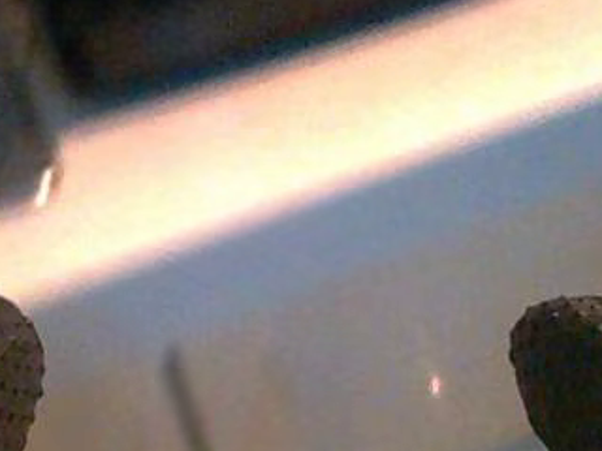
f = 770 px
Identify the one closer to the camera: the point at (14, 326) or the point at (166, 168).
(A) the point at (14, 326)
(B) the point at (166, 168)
A

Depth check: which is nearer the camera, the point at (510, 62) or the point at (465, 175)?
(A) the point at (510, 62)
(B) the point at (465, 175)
B

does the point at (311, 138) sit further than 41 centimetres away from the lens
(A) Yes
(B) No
B

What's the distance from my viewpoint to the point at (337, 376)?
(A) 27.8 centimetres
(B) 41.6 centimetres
A

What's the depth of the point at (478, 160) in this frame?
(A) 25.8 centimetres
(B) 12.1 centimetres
A

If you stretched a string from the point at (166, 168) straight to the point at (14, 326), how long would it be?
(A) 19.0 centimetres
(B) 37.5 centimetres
A

